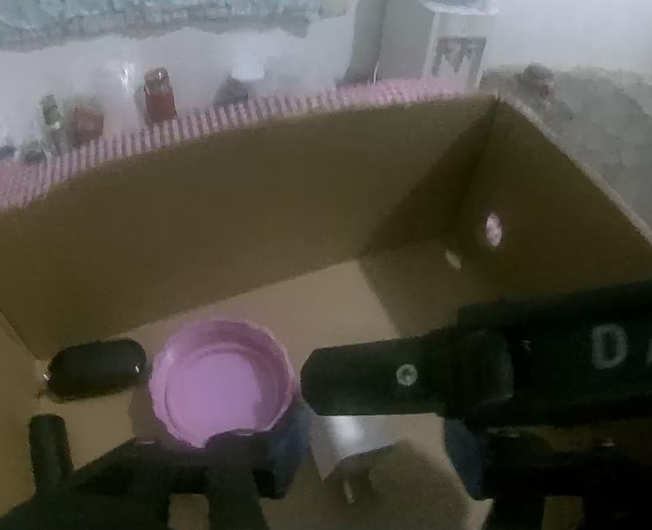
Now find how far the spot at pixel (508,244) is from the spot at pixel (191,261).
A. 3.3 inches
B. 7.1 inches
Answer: B.
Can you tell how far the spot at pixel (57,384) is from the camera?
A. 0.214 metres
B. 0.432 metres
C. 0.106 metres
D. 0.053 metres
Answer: A.
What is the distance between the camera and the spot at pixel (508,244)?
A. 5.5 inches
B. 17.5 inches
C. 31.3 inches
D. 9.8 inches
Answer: D.
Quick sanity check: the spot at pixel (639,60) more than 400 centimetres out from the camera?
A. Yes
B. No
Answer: B.
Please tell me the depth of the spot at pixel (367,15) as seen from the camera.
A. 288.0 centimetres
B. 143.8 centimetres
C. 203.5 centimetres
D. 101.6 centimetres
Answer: B.
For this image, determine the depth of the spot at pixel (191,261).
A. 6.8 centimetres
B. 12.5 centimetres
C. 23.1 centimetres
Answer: C.
